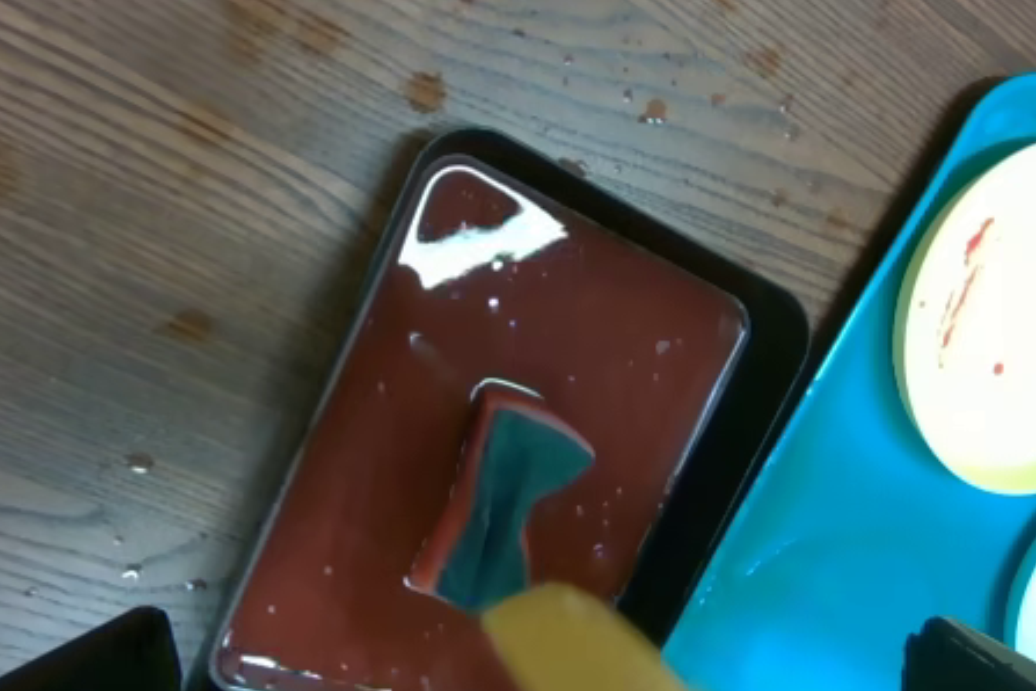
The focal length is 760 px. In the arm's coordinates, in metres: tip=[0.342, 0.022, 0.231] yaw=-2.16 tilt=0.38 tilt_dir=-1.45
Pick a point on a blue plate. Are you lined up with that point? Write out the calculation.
Blue plate: at (872, 546)
Where the gripper would land: (381, 350)
Error right in the picture ≈ 0.261 m
Error up in the picture ≈ -0.120 m
Picture right, in the arm's axes = (cos(yaw), sin(yaw)) = (cos(-2.16), sin(-2.16)) = (-0.556, -0.831)
Picture up, in the arm's axes = (-sin(yaw), cos(yaw)) = (0.831, -0.556)
Move = error right * picture right + error up * picture up = 0.261 * (-0.556, -0.831) + (-0.120) * (0.831, -0.556) = (-0.245, -0.150) m
Target = tip + move = (0.342, 0.022) + (-0.245, -0.150) = (0.097, -0.128) m
Length of the move = sqrt((-0.245)^2 + (-0.150)^2) = 0.287 m
Lined up (within 0.02 m)? 0.287 >= 0.02, so no
